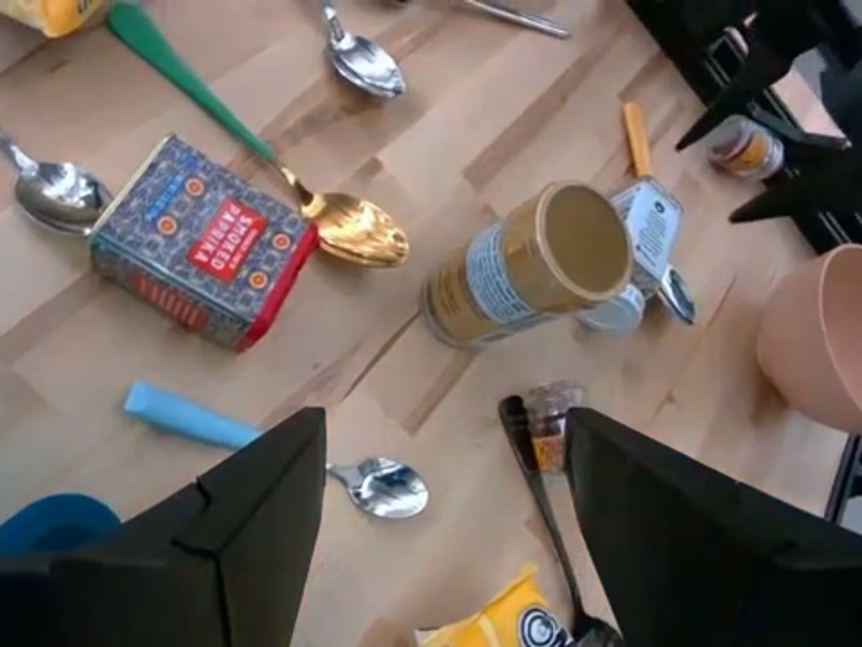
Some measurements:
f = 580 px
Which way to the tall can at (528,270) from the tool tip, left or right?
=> right
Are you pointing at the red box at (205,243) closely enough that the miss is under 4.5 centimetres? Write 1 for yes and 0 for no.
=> 0
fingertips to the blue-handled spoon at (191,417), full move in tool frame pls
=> 10.5 centimetres left / 7.3 centimetres down / 13.8 centimetres forward
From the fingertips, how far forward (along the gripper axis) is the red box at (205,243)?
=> 15.5 centimetres
